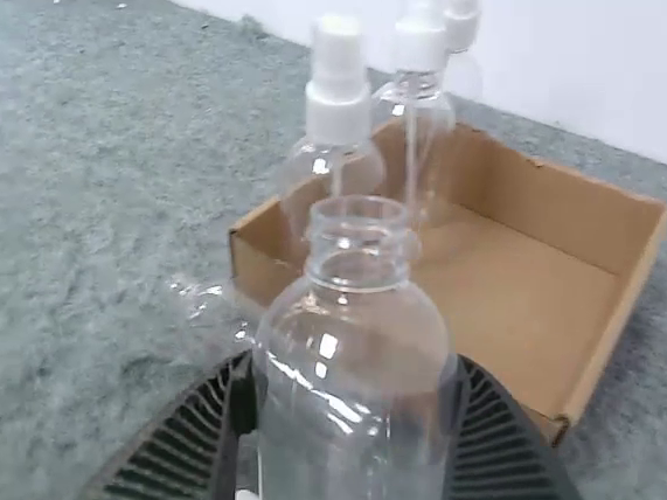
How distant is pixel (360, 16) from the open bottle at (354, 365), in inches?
17.7 in

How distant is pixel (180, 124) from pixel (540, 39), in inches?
11.1 in

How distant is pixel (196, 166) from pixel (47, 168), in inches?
3.8 in

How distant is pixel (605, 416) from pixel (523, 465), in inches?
6.7 in

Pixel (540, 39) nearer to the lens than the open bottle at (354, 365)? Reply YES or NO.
NO

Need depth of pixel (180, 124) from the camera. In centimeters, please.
40.1 cm

